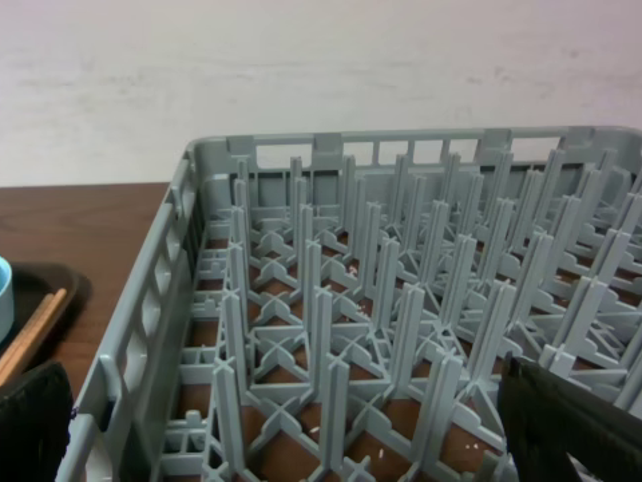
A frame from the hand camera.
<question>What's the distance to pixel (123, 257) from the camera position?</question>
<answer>approximately 43.2 centimeters</answer>
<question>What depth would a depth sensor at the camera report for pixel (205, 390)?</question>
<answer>approximately 29.3 centimeters</answer>
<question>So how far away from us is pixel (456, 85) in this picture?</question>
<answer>approximately 56.2 centimeters</answer>
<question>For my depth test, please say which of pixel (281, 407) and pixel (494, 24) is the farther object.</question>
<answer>pixel (494, 24)</answer>
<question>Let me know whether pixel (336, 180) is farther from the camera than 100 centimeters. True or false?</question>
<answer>false</answer>
